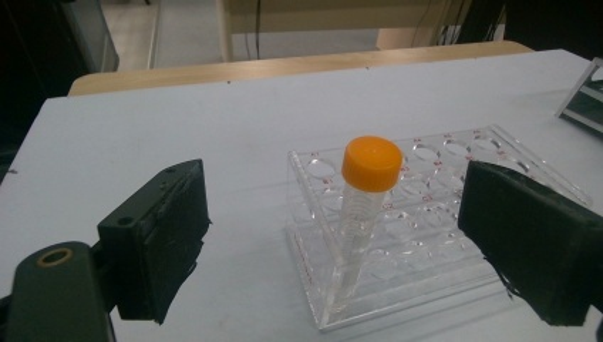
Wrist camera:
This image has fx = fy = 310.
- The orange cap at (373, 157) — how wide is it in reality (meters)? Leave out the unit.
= 0.019
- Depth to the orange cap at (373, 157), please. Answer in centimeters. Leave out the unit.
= 11.0
